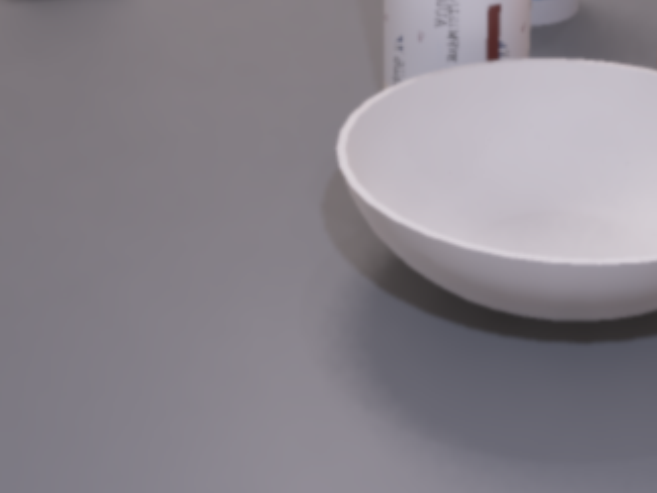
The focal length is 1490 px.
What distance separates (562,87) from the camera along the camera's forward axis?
0.621m

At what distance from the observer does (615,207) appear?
60.0 centimetres

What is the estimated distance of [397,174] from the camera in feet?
1.929

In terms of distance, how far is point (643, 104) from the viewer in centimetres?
61.0

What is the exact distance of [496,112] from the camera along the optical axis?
620 millimetres

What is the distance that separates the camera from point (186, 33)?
0.785 m

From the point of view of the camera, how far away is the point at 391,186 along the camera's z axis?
0.581 meters

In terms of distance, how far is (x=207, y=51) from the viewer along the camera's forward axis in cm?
76.3
